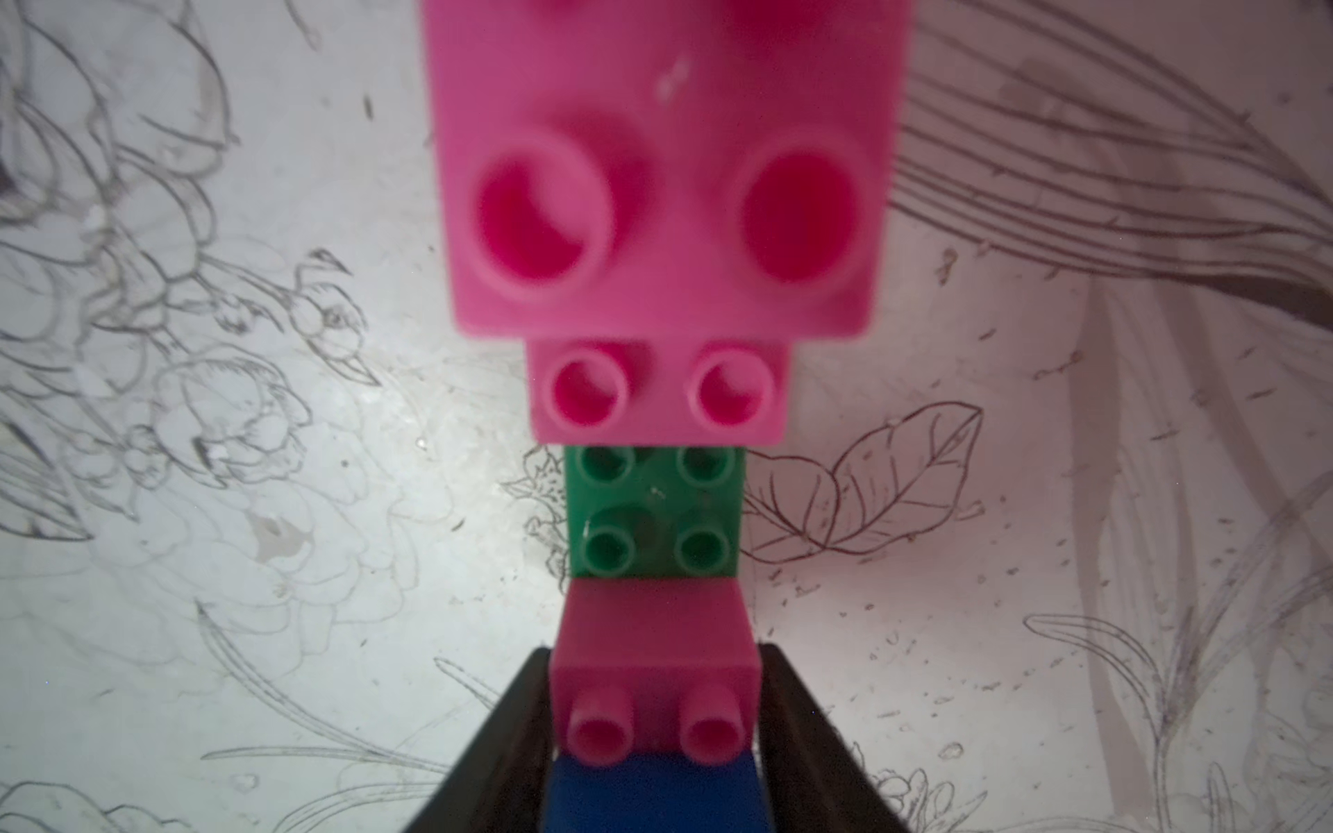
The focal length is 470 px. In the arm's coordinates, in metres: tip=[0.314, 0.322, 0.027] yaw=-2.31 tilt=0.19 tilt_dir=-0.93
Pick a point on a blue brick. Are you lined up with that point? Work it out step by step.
Blue brick: at (655, 793)
Where the gripper would land: (655, 609)
Gap right in the picture ≈ -0.002 m
Gap up in the picture ≈ 0.008 m (measured in the arm's xy plane; from this camera angle, the point appears below the landing spot)
Picture right, in the arm's axes = (cos(yaw), sin(yaw)) = (cos(-2.31), sin(-2.31)) = (-0.674, -0.739)
Picture up, in the arm's axes = (-sin(yaw), cos(yaw)) = (0.739, -0.674)
Move = gap right · picture right + gap up · picture up = -0.002 · (-0.674, -0.739) + 0.008 · (0.739, -0.674) = (0.007, -0.004) m
Goal = tip + move = (0.314, 0.322) + (0.007, -0.004) = (0.321, 0.318) m
Distance to move = √(0.007² + (-0.004)²) = 0.008 m
Lined up (within 0.02 m)? 0.008 < 0.02, so yes
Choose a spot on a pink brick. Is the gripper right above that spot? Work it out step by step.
Pink brick: at (650, 672)
Where the gripper would land: (655, 609)
Gap right in the picture ≈ -0.002 m
Gap up in the picture ≈ 0.021 m (measured in the arm's xy plane; from this camera angle, the point appears below the landing spot)
Picture right, in the arm's axes = (cos(yaw), sin(yaw)) = (cos(-2.31), sin(-2.31)) = (-0.674, -0.739)
Picture up, in the arm's axes = (-sin(yaw), cos(yaw)) = (0.739, -0.674)
Move = gap right · picture right + gap up · picture up = -0.002 · (-0.674, -0.739) + 0.021 · (0.739, -0.674) = (0.017, -0.013) m
Goal = tip + move = (0.314, 0.322) + (0.017, -0.013) = (0.331, 0.309) m
Distance to move = √(0.017² + (-0.013)²) = 0.021 m
Lined up (within 0.02 m)? 0.021 ≥ 0.02, so no
